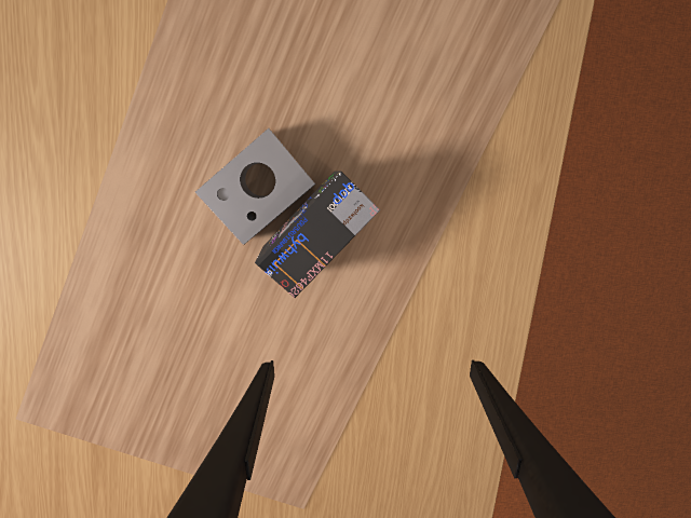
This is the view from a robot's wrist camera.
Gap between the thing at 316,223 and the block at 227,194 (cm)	0.5
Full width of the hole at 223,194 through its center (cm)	1.0
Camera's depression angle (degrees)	77
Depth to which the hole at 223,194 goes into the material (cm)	0.3
